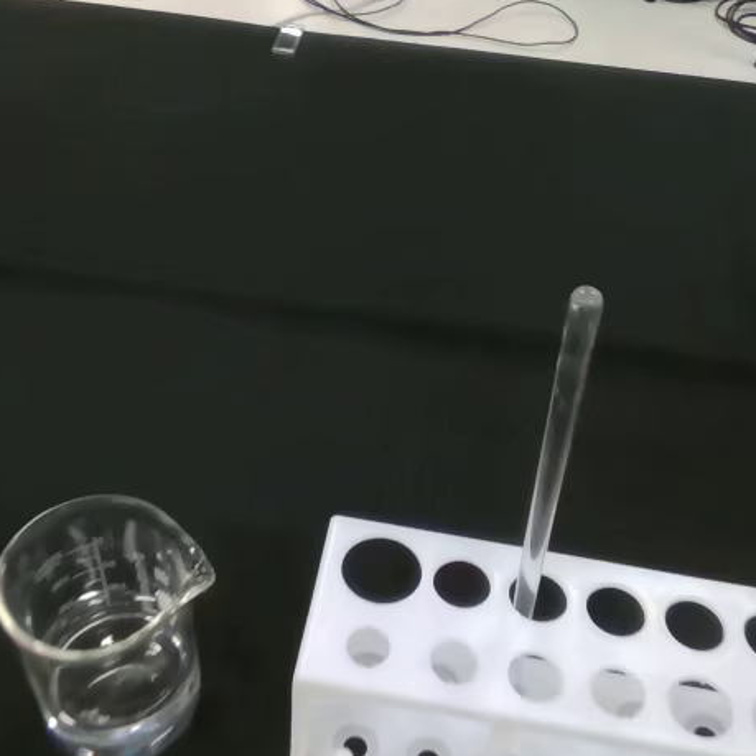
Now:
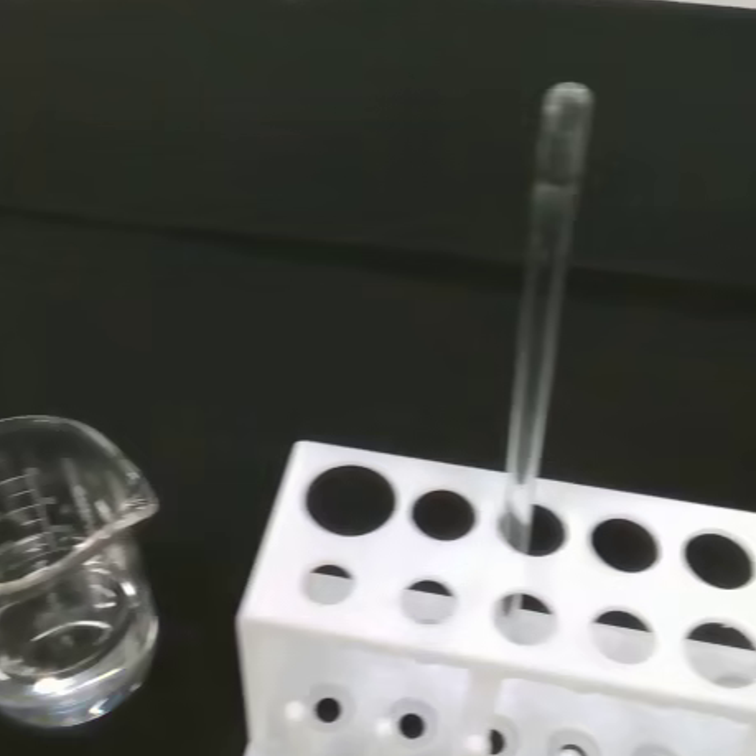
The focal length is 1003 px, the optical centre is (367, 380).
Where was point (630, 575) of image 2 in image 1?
[621, 639]
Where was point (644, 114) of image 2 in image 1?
[619, 184]
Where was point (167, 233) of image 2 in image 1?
[186, 295]
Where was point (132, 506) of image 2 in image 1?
[194, 578]
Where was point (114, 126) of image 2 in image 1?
[131, 187]
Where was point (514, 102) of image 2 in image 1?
[501, 171]
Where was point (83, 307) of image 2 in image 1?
[113, 368]
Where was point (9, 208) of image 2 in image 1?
[38, 269]
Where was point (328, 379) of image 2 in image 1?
[341, 439]
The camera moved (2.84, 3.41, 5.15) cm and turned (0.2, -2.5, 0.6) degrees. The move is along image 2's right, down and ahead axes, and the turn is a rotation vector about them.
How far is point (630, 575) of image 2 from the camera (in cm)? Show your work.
In image 1: (621, 639)
Lens distortion: small
With the camera's turn undone = (621, 639) rotated by (-0.2, 2.5, -0.6) degrees = (671, 643)
Shift in y = 643 - 575 = 68 px
Pixels from centre = 643 - 380 = 263 px
Depth = (focal length * move down - pixels from centre * move ahead) / shift = (1003 * 3.41 - 263 * 5.15) / 68 = (3420.23 - 1354.45) / 68 = 2065.78 / 68 = 30.4 cm
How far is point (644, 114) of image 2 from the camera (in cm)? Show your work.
In image 1: (619, 184)
Lens distortion: small
With the camera's turn undone = (619, 184) rotated by (-0.2, 2.5, -0.6) degrees = (664, 182)
Shift in y = 182 - 114 = 68 px
Pixels from centre = 182 - 380 = -198 px
Depth = (focal length * move down - pixels from centre * move ahead) / shift = (1003 * 3.41 - (-198) * 5.15) / 68 = (3420.23 - (-1019.7)) / 68 = 4439.93 / 68 = 65.3 cm
